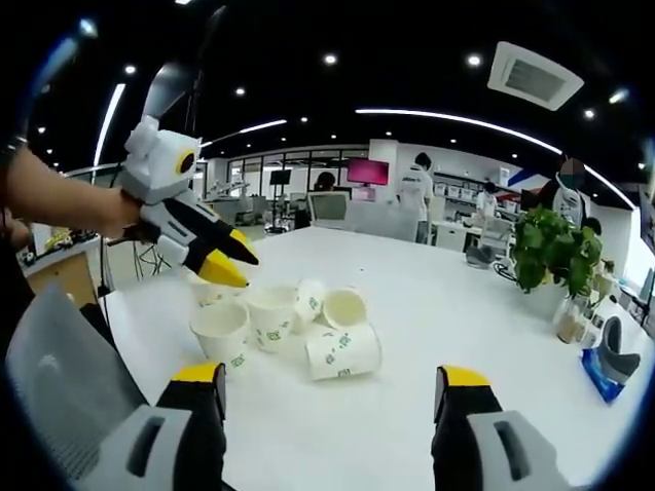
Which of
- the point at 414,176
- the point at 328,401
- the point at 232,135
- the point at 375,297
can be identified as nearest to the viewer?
the point at 328,401

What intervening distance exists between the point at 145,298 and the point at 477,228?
3.441 metres

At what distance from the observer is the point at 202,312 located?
0.718ft

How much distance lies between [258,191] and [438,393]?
229.56 inches

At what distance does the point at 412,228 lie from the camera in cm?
115.8

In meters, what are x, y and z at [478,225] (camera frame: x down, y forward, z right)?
(-0.369, 2.823, 2.386)

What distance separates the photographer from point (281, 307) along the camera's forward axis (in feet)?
0.833

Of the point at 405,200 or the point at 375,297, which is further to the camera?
the point at 405,200

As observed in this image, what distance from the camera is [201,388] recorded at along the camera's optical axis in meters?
0.063

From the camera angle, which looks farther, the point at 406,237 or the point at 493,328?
the point at 406,237

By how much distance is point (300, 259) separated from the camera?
2.364ft

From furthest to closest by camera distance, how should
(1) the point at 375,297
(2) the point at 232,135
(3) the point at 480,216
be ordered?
(2) the point at 232,135
(3) the point at 480,216
(1) the point at 375,297

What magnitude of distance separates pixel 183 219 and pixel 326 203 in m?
1.863

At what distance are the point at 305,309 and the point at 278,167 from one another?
18.265ft

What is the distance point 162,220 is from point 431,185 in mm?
2486

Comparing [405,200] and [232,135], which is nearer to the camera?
[405,200]

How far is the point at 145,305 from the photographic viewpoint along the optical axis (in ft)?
1.107

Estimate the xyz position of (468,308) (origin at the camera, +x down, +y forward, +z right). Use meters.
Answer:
(0.147, 0.430, 0.344)

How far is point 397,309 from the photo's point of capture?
0.428 m

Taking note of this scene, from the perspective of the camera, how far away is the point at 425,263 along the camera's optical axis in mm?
776

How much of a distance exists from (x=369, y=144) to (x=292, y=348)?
5246mm

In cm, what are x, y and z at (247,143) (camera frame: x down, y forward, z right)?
(-282.5, 515.2, -216.2)

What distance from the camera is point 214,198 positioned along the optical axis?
4500mm
